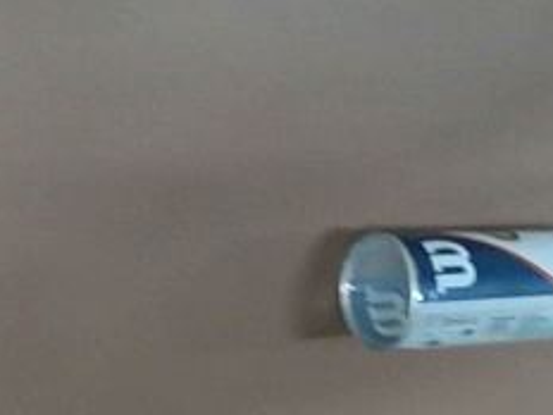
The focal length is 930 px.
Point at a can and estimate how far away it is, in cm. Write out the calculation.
Position in the image: (444, 287)
Opposite edges: (490, 229), (493, 341)
Size in pixels = sqrt((493 - 490)^2 + (341 - 229)^2) = 112 px
Real size ≈ 7.3 cm
Distance = focal length * real size / size in pixels = 930 * 7.3 / 112 = 60.6 cm
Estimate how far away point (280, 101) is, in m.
0.544
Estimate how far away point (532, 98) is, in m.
0.626
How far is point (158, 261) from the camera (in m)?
0.550
